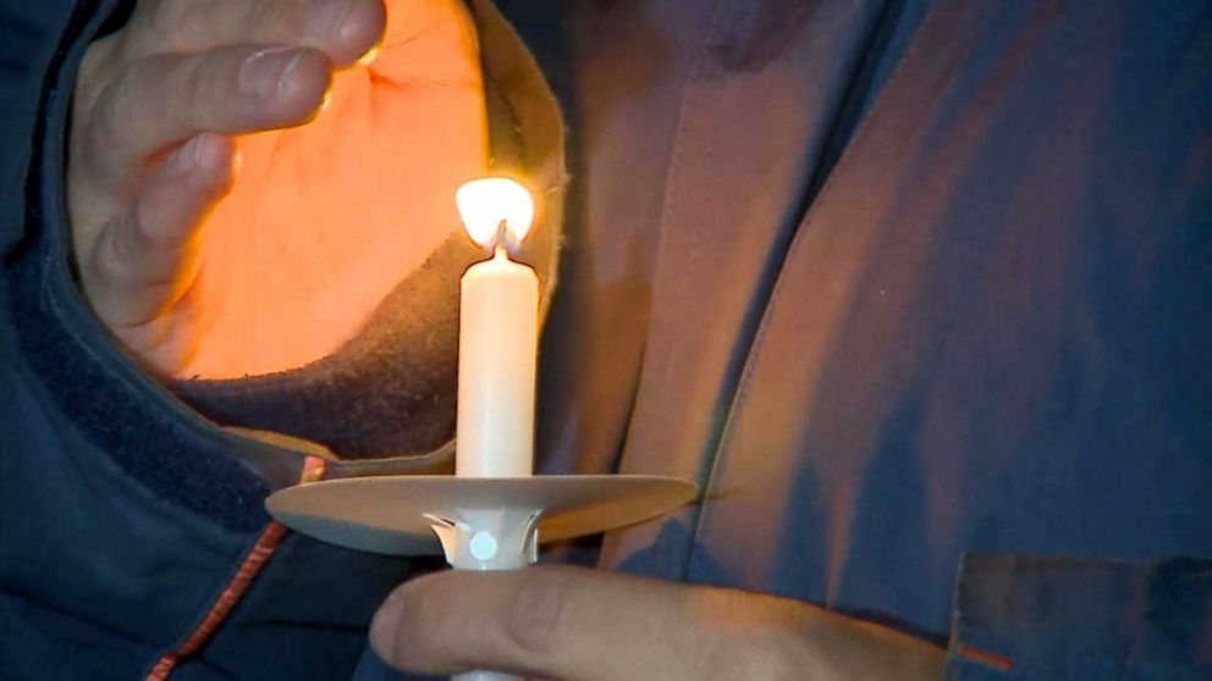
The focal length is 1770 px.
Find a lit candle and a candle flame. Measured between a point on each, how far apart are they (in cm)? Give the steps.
Lit candle: pixel (496, 333), depth ≈ 39.8 cm
Candle flame: pixel (495, 211), depth ≈ 41.3 cm
Difference across the image ≈ 2.9 cm
Depth difference = 41.3 - 39.8 = 1.5 cm
Total distance = sqrt(difference across the image^2 + depth difference^2) = sqrt(2.9^2 + 1.5^2) = 3.3 cm
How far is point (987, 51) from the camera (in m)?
0.451
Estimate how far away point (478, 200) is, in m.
0.415
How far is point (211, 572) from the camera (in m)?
0.468
